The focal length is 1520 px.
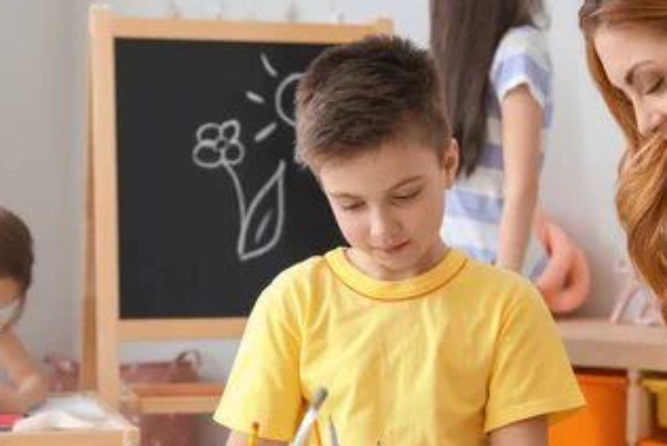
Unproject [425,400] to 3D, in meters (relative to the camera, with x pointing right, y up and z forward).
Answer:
(0.10, -0.19, 1.63)

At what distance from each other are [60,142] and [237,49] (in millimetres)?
1519

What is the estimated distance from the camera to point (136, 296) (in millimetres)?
2893

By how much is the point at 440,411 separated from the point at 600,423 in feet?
5.02

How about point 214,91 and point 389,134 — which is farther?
point 214,91

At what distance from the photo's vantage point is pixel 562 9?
3.71 meters

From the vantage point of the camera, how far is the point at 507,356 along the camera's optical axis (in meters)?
1.65

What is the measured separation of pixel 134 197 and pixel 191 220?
117 mm

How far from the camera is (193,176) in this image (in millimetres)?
2954

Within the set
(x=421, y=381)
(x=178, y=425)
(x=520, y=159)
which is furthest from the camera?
(x=178, y=425)

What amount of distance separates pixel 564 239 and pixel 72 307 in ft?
5.20

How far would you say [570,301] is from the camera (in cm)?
354

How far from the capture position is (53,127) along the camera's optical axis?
14.3 feet

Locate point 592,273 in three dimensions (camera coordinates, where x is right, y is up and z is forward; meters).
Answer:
(0.63, -0.12, 3.68)

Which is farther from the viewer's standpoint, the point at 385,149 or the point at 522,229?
the point at 522,229

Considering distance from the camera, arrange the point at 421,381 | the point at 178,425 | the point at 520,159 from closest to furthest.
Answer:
the point at 421,381 < the point at 520,159 < the point at 178,425

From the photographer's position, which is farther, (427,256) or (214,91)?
(214,91)

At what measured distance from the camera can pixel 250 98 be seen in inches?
118

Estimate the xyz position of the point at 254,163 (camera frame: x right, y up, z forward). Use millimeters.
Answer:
(-153, 115, 2976)

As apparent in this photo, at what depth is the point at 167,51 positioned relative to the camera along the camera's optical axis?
9.71 feet

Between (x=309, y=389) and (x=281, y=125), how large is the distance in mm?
1399

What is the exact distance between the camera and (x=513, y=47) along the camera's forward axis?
2.66 meters

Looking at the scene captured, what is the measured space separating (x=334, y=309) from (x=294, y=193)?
130 cm
